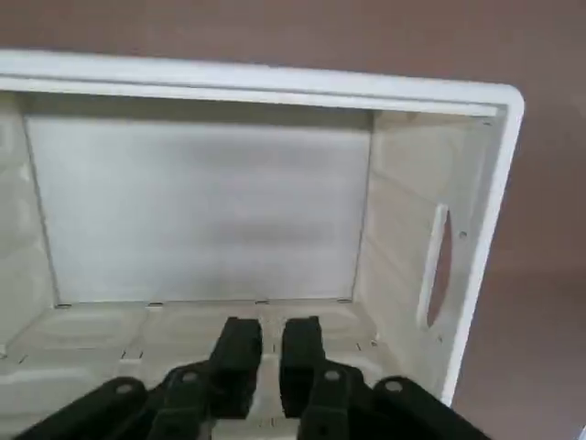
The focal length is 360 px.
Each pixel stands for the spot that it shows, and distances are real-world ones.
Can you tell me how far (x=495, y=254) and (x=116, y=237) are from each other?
1.561ft

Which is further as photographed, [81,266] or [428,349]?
[81,266]

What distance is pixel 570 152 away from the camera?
17.37 inches

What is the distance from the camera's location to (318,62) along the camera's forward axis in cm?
37.2

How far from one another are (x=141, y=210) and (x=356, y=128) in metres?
0.251

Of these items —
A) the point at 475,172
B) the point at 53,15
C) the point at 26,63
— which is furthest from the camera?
the point at 53,15

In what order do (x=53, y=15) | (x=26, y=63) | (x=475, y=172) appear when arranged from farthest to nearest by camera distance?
(x=53, y=15) > (x=475, y=172) > (x=26, y=63)

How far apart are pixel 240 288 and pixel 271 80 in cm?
29.2

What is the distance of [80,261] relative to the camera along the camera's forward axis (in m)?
0.394

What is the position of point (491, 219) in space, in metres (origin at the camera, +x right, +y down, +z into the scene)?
(0.123, -0.003, 0.222)

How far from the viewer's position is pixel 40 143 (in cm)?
35.2

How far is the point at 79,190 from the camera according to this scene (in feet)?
1.218

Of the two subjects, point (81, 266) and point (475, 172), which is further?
point (81, 266)

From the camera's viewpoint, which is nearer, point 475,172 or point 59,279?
point 475,172

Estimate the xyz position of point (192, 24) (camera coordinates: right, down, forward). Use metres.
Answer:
(-0.102, -0.198, 0.348)

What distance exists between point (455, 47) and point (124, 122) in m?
0.360

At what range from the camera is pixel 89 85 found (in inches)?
7.11

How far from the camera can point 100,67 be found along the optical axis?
0.176 meters

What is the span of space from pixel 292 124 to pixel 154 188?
0.163 meters

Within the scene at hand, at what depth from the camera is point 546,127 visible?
427 millimetres

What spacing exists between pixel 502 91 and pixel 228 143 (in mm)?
258

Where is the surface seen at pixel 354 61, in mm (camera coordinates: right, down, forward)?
(63, -173, 377)

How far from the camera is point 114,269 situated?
40.2cm
